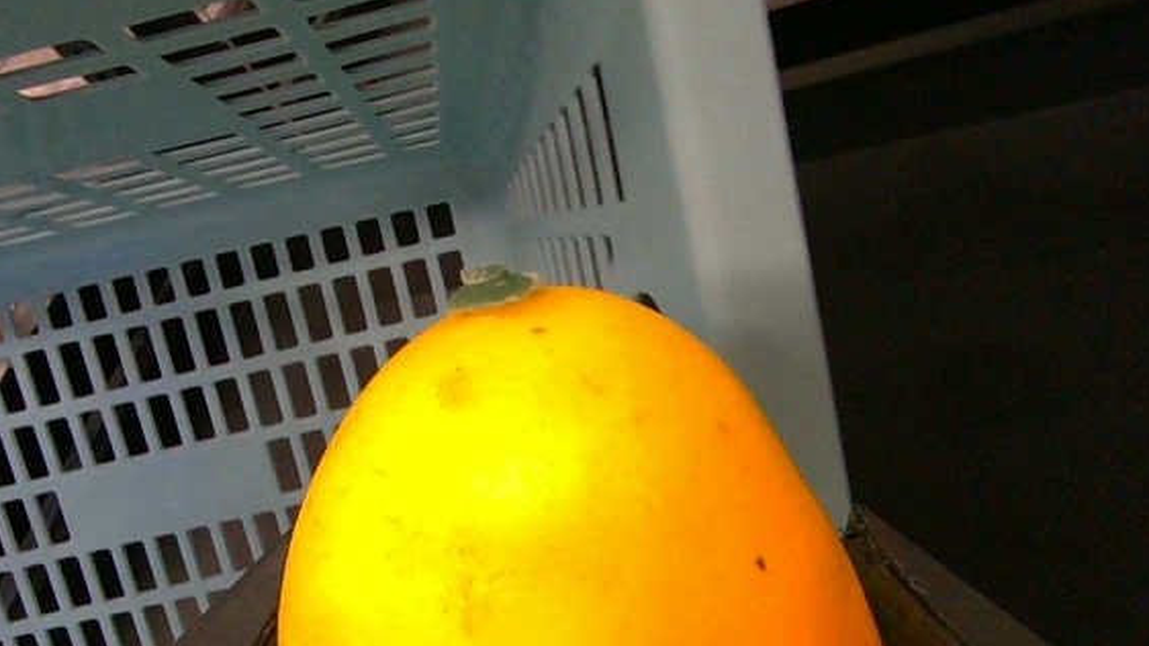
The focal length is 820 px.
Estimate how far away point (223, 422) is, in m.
0.316
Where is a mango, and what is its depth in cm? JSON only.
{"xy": [587, 583], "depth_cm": 6.4}
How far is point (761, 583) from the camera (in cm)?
6.7
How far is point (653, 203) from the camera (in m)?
0.127
